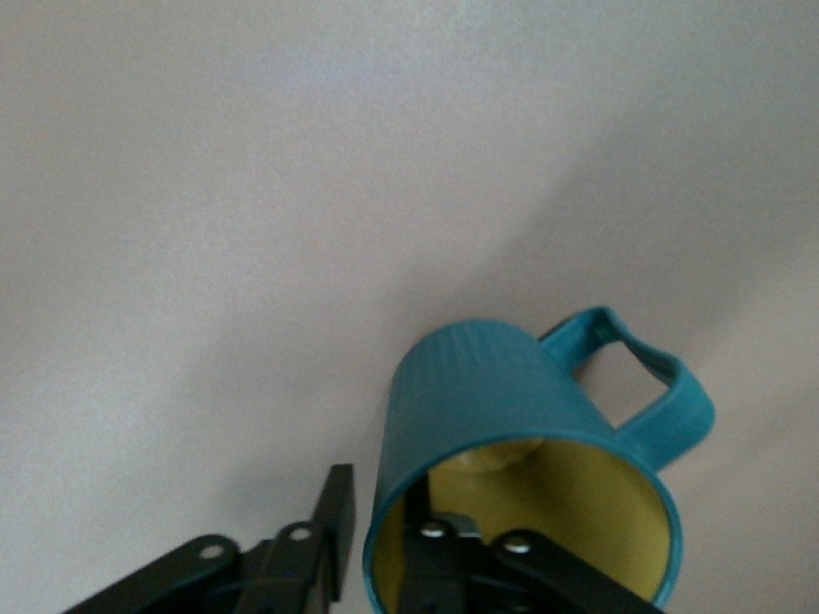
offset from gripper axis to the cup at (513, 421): Right: 3.6 centimeters, then up: 3.6 centimeters.
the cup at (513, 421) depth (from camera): 12.5 centimeters.
